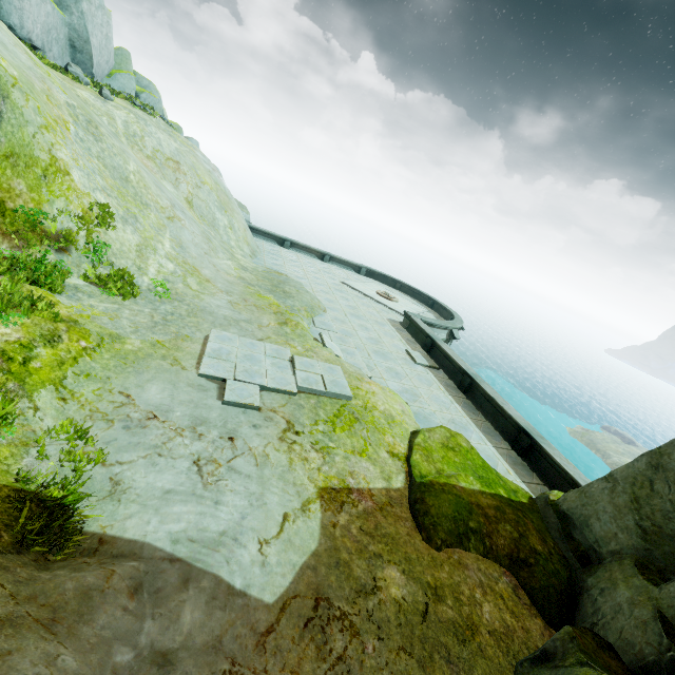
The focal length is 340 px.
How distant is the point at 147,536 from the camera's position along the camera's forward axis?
173 inches

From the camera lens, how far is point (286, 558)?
191 inches

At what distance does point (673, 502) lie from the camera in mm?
6039

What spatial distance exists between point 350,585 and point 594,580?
15.8ft

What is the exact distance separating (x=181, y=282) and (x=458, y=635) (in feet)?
38.5

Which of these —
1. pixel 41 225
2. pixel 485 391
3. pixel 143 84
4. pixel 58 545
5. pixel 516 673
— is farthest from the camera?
pixel 143 84

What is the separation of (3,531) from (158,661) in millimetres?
1956

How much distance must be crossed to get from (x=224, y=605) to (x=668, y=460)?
26.6 ft

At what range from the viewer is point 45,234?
899 centimetres

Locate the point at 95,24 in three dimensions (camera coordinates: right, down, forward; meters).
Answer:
(-13.81, -17.84, 19.25)

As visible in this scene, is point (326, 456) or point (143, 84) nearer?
point (326, 456)

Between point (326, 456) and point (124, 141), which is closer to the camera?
point (326, 456)

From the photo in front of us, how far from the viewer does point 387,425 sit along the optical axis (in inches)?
354

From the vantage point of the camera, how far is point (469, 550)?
626cm

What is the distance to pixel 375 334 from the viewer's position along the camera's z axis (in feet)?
57.4

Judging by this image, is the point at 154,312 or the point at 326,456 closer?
the point at 326,456

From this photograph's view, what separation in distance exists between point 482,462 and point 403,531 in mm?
3797

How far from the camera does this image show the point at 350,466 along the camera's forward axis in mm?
7043

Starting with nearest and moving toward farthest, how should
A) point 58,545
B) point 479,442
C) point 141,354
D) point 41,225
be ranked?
1. point 58,545
2. point 141,354
3. point 41,225
4. point 479,442

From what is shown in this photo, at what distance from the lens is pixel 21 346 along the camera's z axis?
574 cm

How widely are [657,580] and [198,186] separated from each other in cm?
2324

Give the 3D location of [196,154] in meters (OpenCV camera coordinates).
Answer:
(-9.43, -12.25, 22.59)

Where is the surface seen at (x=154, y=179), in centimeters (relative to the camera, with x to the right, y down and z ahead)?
(-798, -688, 1473)
